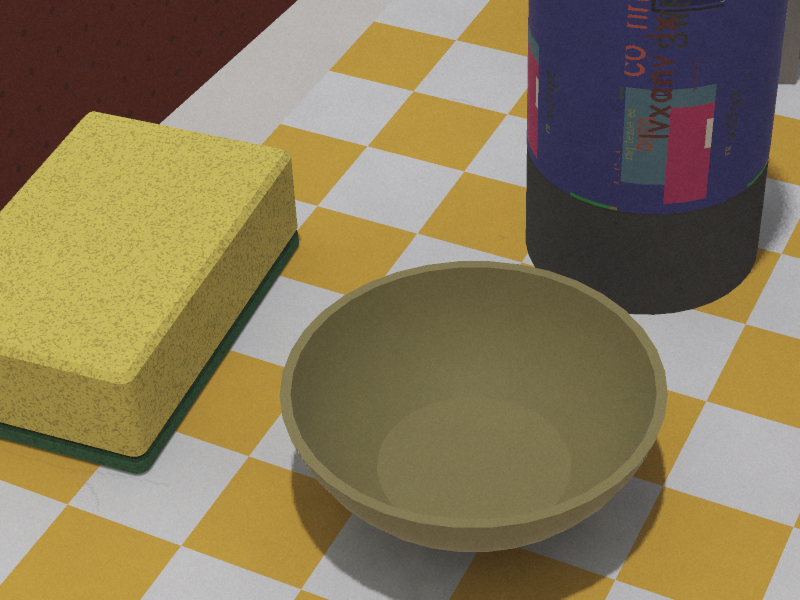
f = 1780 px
Tell me the distance between the bowl located at (473, 403) and the sponge located at (132, 282). Report lengths in cm.
Answer: 10.6 centimeters
How much distance separates the camera from the sponge located at (132, 282), in cm?
Answer: 52.1 centimeters
Tell me how far into the scene the bowl located at (473, 403) sits, measured from the camera. Report lengths in cm.
Answer: 52.7 centimeters
